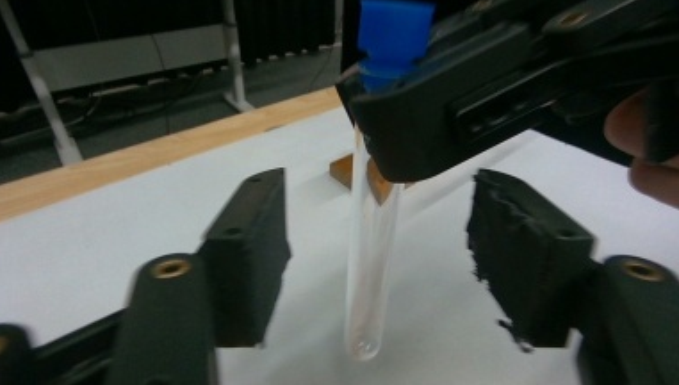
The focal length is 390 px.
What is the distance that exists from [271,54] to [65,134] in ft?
4.328

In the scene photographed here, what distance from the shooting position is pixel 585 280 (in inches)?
2.92

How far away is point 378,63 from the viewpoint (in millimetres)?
88

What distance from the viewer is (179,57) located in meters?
1.691

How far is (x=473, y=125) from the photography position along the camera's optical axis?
85mm

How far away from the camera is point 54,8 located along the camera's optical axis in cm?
152.7

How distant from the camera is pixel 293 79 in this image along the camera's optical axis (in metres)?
2.284

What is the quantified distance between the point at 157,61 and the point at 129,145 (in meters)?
0.376

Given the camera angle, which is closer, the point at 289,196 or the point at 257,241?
the point at 257,241

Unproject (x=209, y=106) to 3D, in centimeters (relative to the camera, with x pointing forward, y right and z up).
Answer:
(195.3, -65.7, 43.8)

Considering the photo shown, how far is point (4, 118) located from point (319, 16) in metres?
1.806

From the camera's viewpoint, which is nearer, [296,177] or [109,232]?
[109,232]

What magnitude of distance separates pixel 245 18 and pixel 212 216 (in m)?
2.163

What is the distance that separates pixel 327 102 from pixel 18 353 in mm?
569

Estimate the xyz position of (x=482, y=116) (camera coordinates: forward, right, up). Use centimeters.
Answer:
(8.4, 3.1, 1.7)

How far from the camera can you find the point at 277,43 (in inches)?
95.85

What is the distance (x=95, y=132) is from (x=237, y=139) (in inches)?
60.23

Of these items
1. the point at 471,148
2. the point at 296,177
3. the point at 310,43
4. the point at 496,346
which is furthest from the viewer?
the point at 310,43

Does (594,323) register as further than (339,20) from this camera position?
No

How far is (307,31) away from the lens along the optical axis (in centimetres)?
254.1

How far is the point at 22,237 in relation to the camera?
322 millimetres

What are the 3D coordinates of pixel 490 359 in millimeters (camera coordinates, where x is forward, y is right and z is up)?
(252, 99, -109)

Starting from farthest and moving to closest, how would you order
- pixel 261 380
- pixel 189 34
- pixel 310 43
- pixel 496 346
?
pixel 310 43 > pixel 189 34 > pixel 496 346 > pixel 261 380
